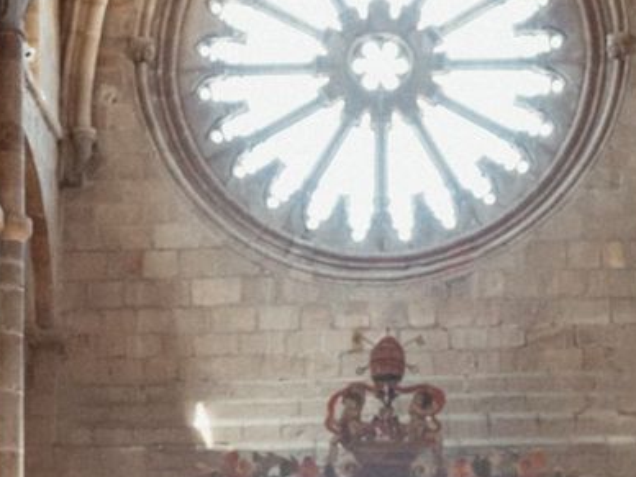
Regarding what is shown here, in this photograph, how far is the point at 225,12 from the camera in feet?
89.8

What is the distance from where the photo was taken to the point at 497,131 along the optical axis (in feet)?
88.1

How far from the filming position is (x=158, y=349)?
2585cm

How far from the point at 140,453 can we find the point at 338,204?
3402 mm

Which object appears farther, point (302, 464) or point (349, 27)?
point (349, 27)

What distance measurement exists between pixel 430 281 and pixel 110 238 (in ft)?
10.5

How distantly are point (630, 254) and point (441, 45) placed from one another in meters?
3.13

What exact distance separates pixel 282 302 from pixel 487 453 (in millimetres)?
2516

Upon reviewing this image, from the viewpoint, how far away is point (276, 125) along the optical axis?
88.8ft

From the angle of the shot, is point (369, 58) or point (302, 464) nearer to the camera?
point (302, 464)

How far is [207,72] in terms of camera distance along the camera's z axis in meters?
27.2

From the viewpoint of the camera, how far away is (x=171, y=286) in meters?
26.1

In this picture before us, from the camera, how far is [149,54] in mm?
26807

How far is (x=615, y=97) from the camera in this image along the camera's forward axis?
26.4 meters

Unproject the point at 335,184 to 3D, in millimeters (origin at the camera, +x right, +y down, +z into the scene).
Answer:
(176, -553, 27064)

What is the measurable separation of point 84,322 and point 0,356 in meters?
3.76

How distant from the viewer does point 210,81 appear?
89.4 ft

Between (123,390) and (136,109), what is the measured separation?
295cm

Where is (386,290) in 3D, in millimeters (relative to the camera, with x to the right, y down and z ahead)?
(668, 515, 25994)

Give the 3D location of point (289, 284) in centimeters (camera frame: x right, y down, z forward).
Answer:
(-28, 45, 2608)

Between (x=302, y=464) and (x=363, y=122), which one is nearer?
(x=302, y=464)
